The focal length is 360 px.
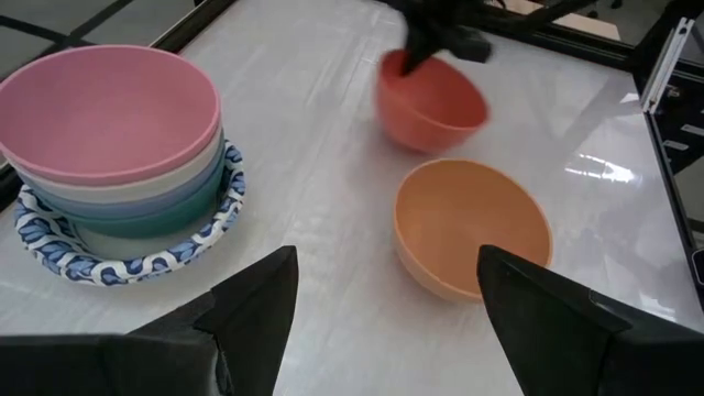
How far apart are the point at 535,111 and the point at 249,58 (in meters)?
0.47

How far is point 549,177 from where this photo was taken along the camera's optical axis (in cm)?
49.6

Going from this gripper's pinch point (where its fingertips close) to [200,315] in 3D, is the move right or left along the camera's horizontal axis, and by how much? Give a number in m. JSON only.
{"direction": "left", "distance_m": 0.038}

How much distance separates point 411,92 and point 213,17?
0.39 m

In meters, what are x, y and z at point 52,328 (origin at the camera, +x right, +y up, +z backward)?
(-0.253, -0.105, -0.295)

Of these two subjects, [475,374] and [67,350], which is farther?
[475,374]

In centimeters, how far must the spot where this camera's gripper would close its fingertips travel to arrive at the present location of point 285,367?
24.2

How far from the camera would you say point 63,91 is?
0.29 m

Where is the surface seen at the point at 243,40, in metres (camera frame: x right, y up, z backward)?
(-0.182, 0.266, -0.579)

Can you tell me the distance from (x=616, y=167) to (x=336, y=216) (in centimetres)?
43.9

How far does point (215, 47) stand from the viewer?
55.4cm

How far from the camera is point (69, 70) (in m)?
0.29

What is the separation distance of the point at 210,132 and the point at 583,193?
1.574 feet

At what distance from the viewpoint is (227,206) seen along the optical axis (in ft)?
1.09

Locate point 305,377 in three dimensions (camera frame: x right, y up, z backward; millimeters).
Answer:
(-42, -150, -304)

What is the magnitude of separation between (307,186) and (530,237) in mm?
248

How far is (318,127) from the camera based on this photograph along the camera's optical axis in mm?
488

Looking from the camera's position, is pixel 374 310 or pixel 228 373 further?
pixel 374 310

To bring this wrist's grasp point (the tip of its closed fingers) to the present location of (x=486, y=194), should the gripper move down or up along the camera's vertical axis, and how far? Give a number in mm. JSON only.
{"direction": "up", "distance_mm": 28}

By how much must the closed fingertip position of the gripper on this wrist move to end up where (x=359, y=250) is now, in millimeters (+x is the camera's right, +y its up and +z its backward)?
(-5, -32, -275)

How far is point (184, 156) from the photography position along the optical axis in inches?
10.52

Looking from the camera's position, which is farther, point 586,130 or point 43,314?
point 586,130

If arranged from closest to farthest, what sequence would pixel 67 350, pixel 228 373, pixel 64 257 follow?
pixel 67 350 < pixel 228 373 < pixel 64 257

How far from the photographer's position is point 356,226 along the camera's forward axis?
40.2 centimetres

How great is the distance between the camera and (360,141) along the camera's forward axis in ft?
1.58

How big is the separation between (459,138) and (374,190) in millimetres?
116

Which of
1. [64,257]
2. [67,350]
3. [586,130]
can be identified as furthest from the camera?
[586,130]
